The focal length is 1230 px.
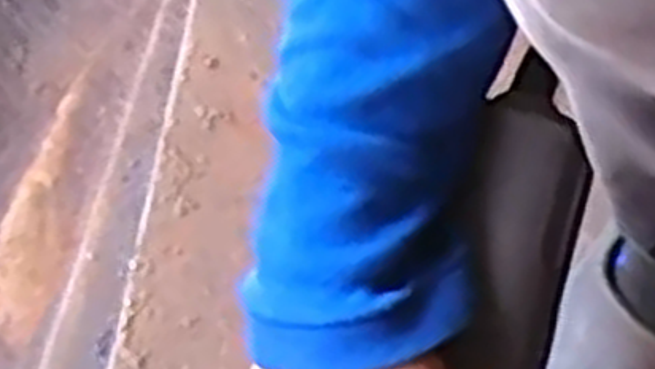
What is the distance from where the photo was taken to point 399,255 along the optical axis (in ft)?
1.273

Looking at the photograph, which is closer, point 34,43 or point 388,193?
point 388,193

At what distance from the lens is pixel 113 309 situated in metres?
0.579

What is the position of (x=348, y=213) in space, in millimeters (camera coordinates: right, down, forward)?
(6, 9, 380)

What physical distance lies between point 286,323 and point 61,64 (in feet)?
1.068

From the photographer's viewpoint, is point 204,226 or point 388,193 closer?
point 388,193

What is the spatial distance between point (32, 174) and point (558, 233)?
0.296 m

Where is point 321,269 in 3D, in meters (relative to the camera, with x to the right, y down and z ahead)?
(-0.002, 0.026, 0.379)

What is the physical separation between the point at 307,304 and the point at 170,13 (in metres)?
0.315

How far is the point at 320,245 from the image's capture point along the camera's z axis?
0.381 metres

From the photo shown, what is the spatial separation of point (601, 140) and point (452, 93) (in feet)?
0.170

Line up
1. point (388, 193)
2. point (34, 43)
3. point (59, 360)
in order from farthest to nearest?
point (34, 43) > point (59, 360) > point (388, 193)

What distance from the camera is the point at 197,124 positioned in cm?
60.2

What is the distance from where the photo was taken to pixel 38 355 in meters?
0.586

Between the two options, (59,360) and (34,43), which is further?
(34,43)

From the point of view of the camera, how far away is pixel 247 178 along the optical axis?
0.599 meters

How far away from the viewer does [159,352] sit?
0.552m

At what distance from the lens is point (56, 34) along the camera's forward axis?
67.1cm

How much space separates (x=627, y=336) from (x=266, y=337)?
195 millimetres

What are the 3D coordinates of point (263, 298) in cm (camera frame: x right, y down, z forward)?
(-2.1, 3.7, 39.4)

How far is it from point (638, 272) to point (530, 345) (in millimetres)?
129

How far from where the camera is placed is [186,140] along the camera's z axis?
23.50 inches

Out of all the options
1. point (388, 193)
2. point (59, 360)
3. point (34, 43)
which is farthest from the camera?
point (34, 43)
